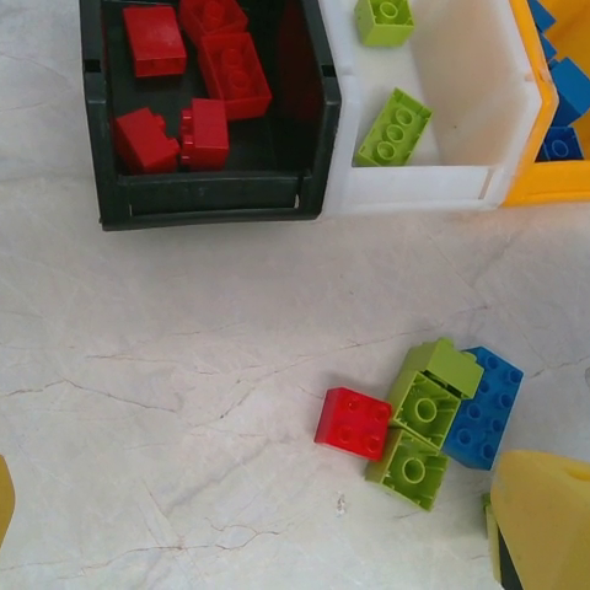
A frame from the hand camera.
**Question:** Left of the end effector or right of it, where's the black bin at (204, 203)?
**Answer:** left

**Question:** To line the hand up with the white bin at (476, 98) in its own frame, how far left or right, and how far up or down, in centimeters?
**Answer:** 14.4cm to the right, 5.2cm up

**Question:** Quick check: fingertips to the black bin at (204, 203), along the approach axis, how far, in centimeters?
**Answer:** 18.3cm

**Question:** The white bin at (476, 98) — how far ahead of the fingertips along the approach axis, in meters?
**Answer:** 0.257m

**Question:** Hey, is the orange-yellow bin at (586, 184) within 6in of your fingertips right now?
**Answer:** no

